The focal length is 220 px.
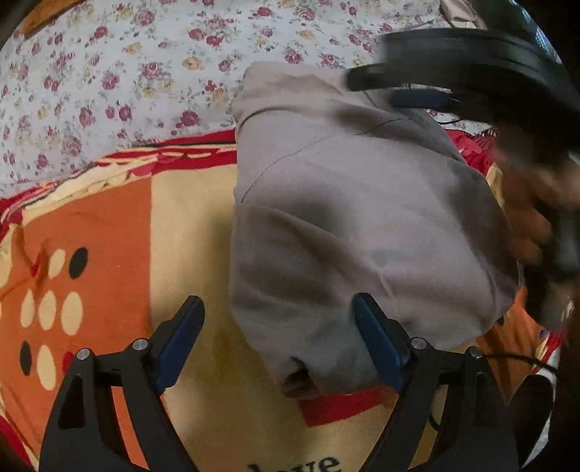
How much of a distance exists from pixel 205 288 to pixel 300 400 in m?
0.10

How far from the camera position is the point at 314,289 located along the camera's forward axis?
10.9 cm

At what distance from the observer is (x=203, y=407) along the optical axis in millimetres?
96

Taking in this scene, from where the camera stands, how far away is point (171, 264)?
14.9 centimetres

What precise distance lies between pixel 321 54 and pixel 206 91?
18.2 cm

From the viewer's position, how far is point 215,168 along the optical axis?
0.23m

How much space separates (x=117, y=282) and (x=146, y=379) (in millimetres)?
124

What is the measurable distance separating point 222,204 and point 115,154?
0.645 feet

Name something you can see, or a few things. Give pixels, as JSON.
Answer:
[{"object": "grey garment", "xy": [362, 225]}, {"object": "flowered sheet", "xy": [108, 80]}]

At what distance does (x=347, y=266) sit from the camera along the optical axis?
0.11m

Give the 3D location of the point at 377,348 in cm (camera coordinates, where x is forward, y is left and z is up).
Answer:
(7.6, -3.5, -4.4)

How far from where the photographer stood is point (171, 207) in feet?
0.60

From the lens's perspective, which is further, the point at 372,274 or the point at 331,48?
the point at 331,48

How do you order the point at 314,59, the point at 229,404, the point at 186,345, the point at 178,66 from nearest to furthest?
the point at 186,345 → the point at 229,404 → the point at 178,66 → the point at 314,59

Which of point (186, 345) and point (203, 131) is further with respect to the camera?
point (203, 131)

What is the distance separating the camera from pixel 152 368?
2.16 inches

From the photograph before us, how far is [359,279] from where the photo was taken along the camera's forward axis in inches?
4.24

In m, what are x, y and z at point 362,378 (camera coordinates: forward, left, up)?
(0.087, -0.035, -0.067)
